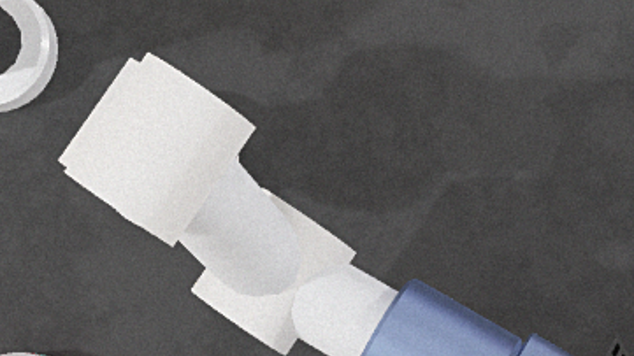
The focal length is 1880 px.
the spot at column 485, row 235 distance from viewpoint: 47 inches.
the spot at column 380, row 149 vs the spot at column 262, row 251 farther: The spot at column 380, row 149.
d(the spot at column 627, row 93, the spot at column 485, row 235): 5 inches.
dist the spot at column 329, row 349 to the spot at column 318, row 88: 8 inches.
